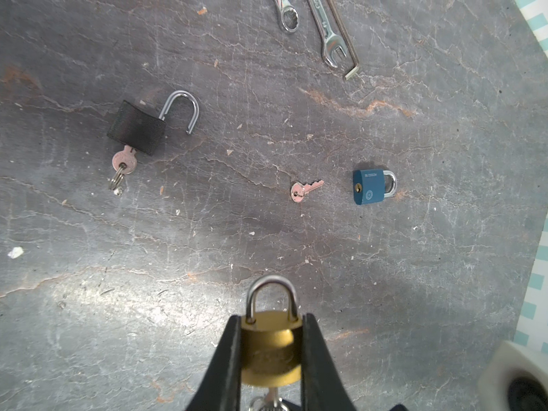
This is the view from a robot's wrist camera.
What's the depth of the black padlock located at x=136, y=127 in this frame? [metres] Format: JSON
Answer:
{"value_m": 0.168}
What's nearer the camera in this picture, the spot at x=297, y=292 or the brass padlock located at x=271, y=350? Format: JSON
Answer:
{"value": "brass padlock located at x=271, y=350"}
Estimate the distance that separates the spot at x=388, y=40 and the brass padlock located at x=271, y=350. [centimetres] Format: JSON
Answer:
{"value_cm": 33.5}
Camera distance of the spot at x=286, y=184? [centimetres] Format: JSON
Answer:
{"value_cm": 23.7}
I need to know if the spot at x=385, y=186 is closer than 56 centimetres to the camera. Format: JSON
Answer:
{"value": true}
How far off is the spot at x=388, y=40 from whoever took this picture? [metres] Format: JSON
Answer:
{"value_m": 0.276}
